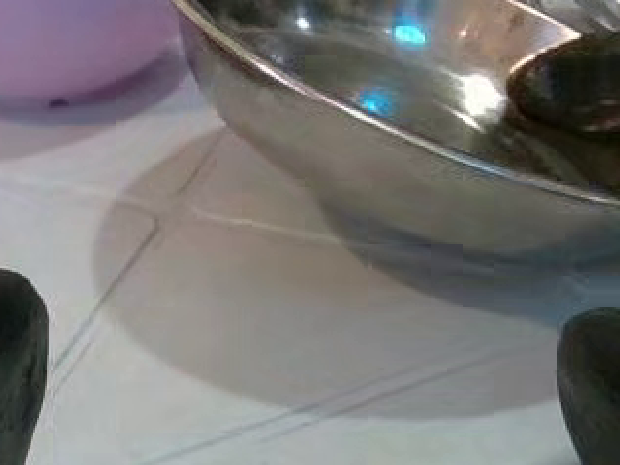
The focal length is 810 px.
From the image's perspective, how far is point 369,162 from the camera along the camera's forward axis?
159 mm

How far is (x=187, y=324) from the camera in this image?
0.643 ft

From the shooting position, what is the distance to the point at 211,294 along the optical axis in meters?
0.206

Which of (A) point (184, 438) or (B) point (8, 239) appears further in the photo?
(B) point (8, 239)

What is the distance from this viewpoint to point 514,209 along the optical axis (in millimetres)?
160

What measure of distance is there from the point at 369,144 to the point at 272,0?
12.9 cm

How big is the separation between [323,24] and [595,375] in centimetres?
20.4

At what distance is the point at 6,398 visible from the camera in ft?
0.268

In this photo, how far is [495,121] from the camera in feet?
0.888

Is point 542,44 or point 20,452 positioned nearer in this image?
point 20,452

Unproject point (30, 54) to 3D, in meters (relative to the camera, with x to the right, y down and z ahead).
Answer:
(-0.097, -0.062, 0.274)

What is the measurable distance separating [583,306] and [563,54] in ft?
0.293

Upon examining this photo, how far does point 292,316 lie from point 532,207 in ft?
0.220

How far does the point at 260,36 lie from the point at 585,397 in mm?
192

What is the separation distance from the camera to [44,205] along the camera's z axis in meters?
0.247

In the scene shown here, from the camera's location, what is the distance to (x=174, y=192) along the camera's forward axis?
0.251 m

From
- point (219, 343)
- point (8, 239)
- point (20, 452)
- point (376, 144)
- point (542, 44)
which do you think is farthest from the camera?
point (542, 44)

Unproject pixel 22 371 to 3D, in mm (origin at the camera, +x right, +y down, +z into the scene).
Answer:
(-33, 16, 87)

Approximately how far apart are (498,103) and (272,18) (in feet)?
0.264

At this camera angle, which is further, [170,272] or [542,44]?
[542,44]

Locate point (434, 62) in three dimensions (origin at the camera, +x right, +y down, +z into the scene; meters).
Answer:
(0.042, -0.059, 0.283)

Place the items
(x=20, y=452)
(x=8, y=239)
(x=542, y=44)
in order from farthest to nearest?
1. (x=542, y=44)
2. (x=8, y=239)
3. (x=20, y=452)

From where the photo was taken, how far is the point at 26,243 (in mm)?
230
